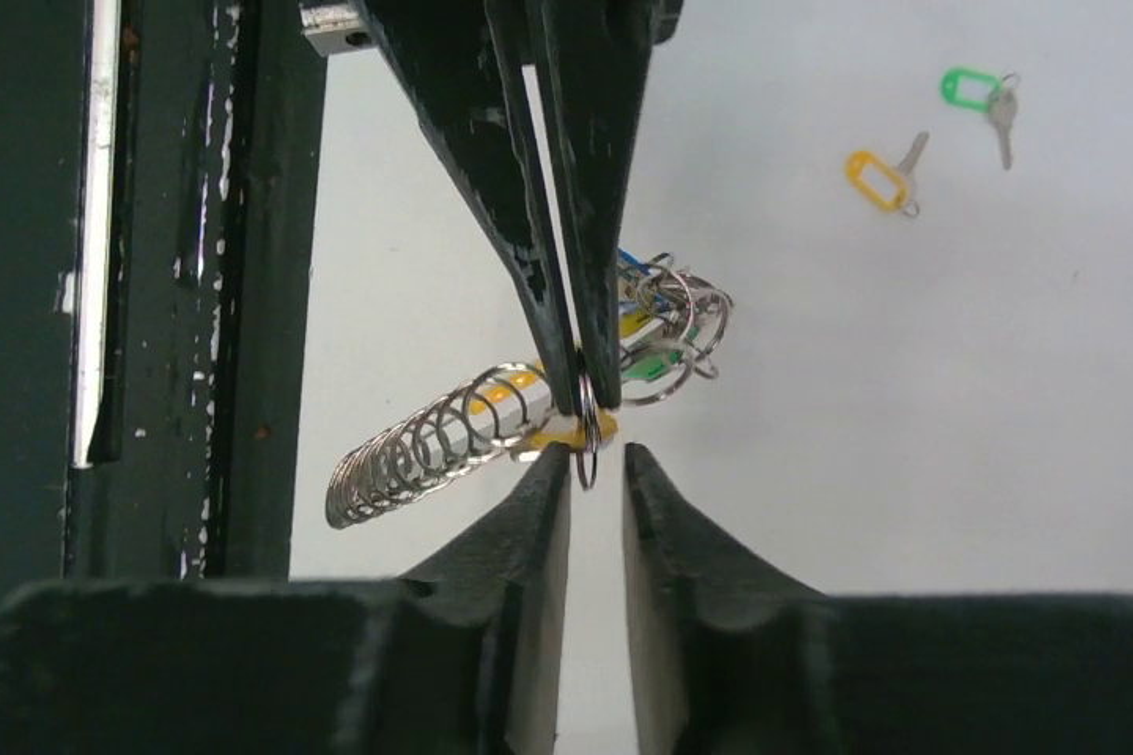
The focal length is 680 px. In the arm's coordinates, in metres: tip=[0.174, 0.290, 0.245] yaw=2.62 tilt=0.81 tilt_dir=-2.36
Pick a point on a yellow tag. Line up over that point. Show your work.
Yellow tag: at (874, 176)
Spot straight below the gripper: (482, 360)
Gap right in the image ≈ 0.254 m
Gap up in the image ≈ 0.115 m
Image right, in the arm's axes = (cos(yaw), sin(yaw)) = (cos(2.62), sin(2.62)) = (-0.867, 0.498)
Image up, in the arm's axes = (-sin(yaw), cos(yaw)) = (-0.498, -0.867)
Move = gap right × image right + gap up × image up = 0.254 × (-0.867, 0.498) + 0.115 × (-0.498, -0.867) = (-0.277, 0.027) m
Goal = tip + move = (0.174, 0.290) + (-0.277, 0.027) = (-0.103, 0.317) m
Distance to move = √((-0.277)² + 0.027²) = 0.278 m
Lined up already (within 0.02 m)? 0.278 ≥ 0.02, so no
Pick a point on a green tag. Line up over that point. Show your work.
Green tag: at (966, 85)
Spot straight below the gripper: (482, 360)
Gap right in the image ≈ 0.326 m
Gap up in the image ≈ 0.178 m
Image right, in the arm's axes = (cos(yaw), sin(yaw)) = (cos(2.62), sin(2.62)) = (-0.867, 0.498)
Image up, in the arm's axes = (-sin(yaw), cos(yaw)) = (-0.498, -0.867)
Move = gap right × image right + gap up × image up = 0.326 × (-0.867, 0.498) + 0.178 × (-0.498, -0.867) = (-0.371, 0.008) m
Goal = tip + move = (0.174, 0.290) + (-0.371, 0.008) = (-0.197, 0.298) m
Distance to move = √((-0.371)² + 0.008²) = 0.371 m
Lined up already (within 0.02 m)? 0.371 ≥ 0.02, so no
